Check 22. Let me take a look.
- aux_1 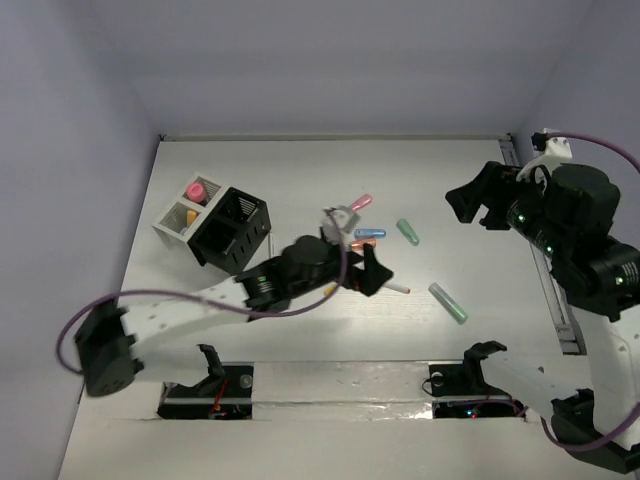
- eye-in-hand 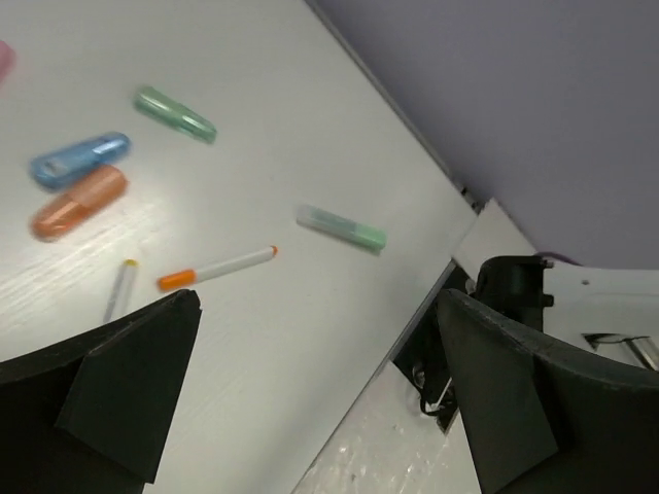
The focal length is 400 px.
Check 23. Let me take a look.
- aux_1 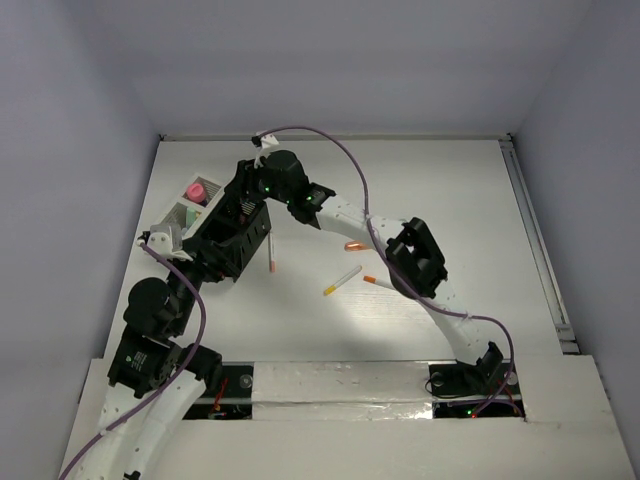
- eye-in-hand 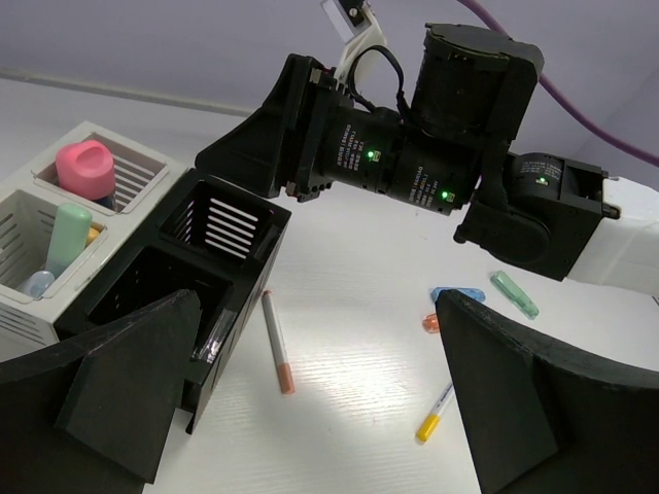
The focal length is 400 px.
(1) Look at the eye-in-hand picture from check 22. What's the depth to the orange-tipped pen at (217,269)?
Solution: around 381 mm
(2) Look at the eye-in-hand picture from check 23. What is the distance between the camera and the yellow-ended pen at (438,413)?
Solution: around 447 mm
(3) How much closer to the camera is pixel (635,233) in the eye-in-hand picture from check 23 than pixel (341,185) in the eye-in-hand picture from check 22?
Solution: 280 mm
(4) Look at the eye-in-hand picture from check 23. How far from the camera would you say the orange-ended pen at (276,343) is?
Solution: around 438 mm
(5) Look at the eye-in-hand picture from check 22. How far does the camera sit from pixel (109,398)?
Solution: around 92 mm
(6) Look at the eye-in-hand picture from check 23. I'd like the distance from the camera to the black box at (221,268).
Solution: around 327 mm
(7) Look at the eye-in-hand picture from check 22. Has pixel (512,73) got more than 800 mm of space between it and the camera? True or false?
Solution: false
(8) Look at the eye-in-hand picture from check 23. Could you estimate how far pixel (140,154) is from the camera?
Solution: around 376 mm
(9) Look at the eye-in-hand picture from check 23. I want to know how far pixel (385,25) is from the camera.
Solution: around 644 mm
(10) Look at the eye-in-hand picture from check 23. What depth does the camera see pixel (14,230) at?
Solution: around 322 mm
